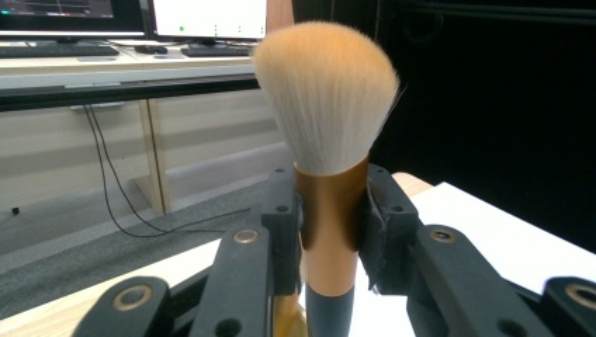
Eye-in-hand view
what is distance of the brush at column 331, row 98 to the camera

The depth is 70 mm.

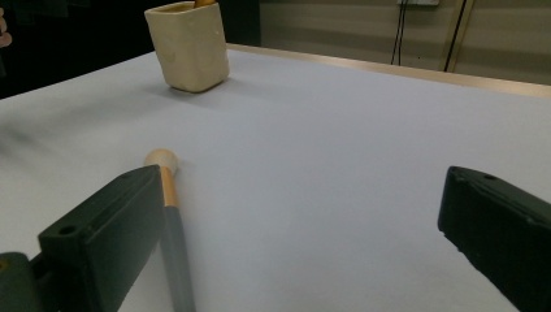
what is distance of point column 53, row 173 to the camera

The depth is 276 mm.

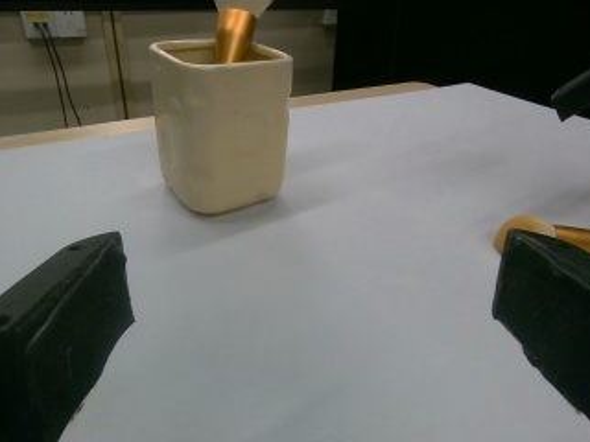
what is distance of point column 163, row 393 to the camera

The depth is 176 mm.

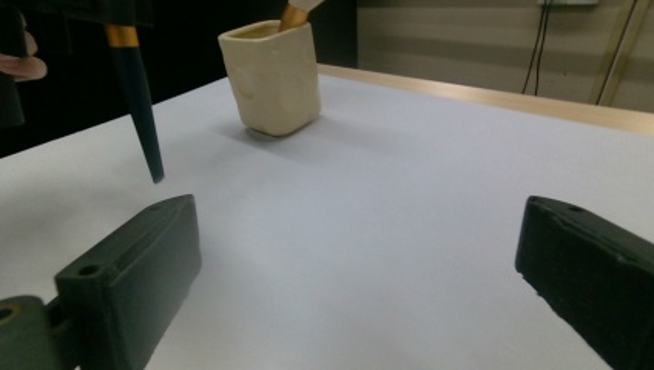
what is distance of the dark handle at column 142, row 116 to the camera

The depth is 227 mm.

